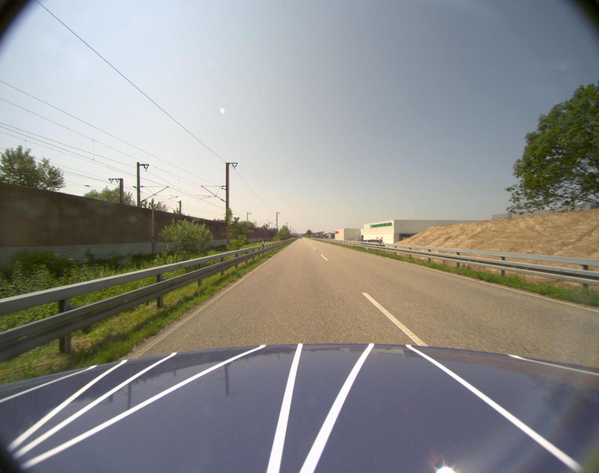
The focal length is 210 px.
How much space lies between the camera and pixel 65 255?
354 inches

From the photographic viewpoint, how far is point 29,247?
25.7 feet

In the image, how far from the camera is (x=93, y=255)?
1022 cm

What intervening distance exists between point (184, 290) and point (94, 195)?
57949 millimetres

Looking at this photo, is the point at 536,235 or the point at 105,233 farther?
the point at 105,233

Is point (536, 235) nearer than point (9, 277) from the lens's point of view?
No

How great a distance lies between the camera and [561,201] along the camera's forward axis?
49.9ft

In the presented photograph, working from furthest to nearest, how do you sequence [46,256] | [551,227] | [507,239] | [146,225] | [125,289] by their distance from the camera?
[146,225], [507,239], [551,227], [46,256], [125,289]

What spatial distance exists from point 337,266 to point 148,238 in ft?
40.8

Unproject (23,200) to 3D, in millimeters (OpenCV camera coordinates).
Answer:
(-10103, -1408, 7658)

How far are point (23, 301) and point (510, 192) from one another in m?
27.2

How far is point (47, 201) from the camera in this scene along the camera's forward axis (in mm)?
8390

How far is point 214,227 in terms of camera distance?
80.5ft

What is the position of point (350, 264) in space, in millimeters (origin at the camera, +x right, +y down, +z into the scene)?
(2838, 1478, 11987)

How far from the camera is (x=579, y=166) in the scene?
568 inches

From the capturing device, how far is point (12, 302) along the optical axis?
218 inches

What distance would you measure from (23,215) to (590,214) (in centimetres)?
2175

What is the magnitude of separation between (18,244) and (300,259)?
12633 millimetres

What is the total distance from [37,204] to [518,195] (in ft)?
90.3

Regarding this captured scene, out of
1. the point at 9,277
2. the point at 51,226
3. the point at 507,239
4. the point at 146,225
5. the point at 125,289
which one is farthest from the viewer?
the point at 146,225

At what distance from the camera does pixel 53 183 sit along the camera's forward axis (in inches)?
1309

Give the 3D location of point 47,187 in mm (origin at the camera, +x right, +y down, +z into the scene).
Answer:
(-38460, -7740, 32007)

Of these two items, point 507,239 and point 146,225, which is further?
point 146,225
